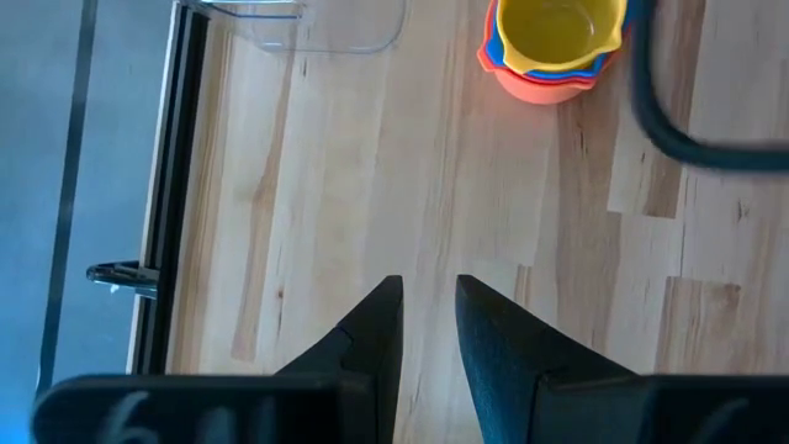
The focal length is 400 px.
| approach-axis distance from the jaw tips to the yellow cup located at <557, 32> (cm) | 19 |
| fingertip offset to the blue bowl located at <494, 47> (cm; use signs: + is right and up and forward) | (+5, +8, +18) |
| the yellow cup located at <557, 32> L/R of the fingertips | right |
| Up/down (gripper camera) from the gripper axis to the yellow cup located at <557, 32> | up |
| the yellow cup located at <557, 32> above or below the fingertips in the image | above |
